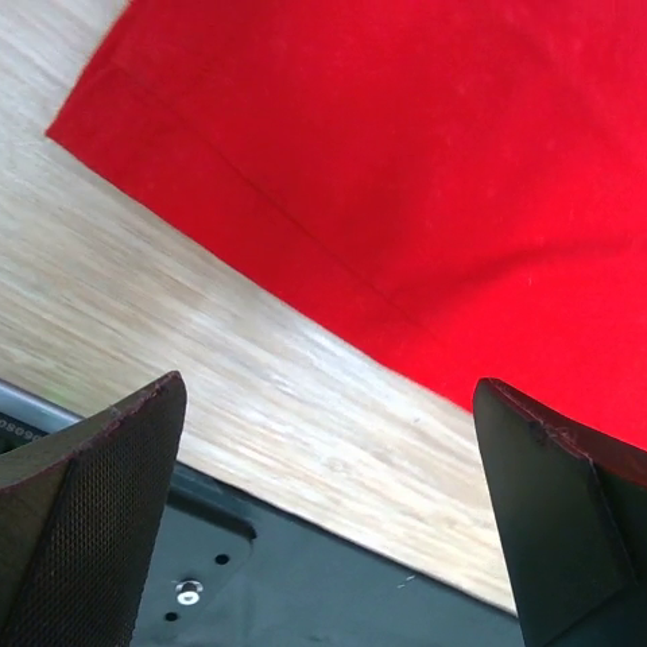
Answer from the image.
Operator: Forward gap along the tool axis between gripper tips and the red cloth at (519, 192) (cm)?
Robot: 7.2
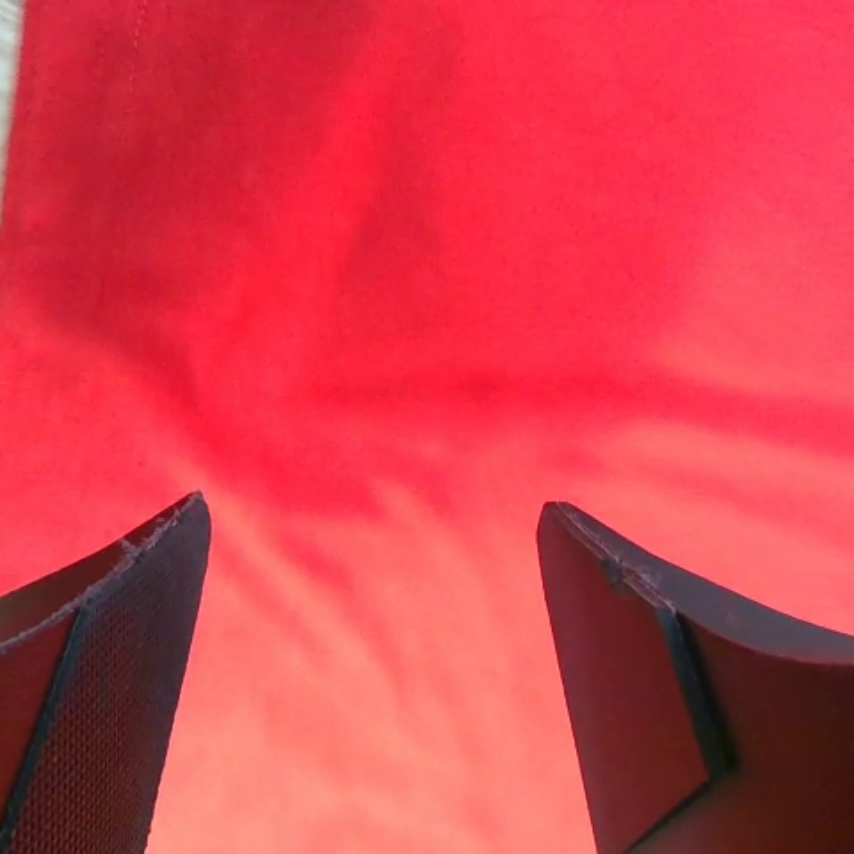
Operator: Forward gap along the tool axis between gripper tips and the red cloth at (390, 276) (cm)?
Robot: 4.9
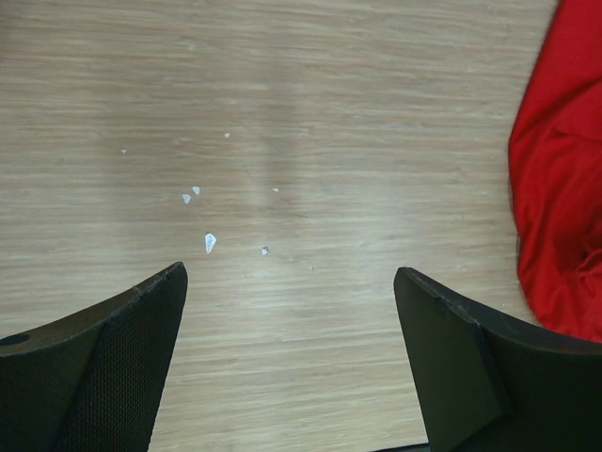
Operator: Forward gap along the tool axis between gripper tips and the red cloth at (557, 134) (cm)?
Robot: 21.4
